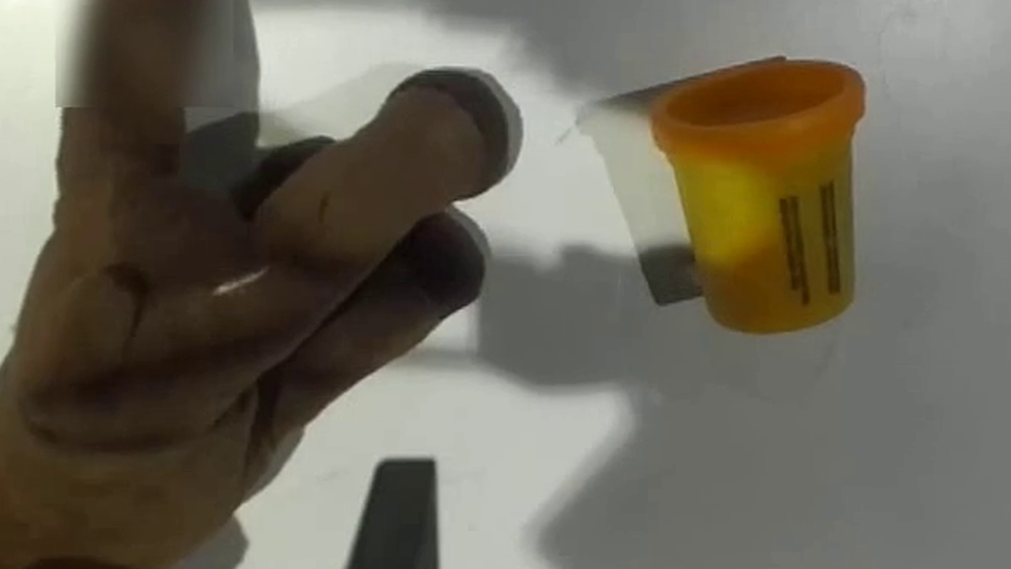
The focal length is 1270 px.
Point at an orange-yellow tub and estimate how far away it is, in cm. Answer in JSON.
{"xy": [769, 218], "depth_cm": 29.6}
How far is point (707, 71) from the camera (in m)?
0.325
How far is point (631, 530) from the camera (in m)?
0.361
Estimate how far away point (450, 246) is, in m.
0.317
